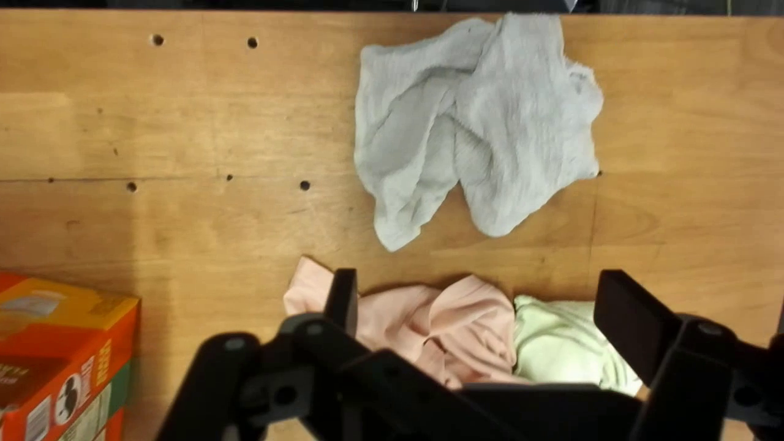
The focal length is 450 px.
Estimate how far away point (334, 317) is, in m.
0.125
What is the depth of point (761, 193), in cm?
46.1
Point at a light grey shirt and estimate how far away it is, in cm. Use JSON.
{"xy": [520, 123], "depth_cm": 35.1}
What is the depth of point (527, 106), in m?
0.350
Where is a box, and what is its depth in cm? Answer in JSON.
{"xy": [68, 349], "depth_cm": 34.5}
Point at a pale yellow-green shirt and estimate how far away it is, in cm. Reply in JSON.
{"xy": [560, 349], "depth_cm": 44.0}
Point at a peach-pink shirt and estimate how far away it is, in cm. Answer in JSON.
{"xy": [453, 325], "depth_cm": 43.0}
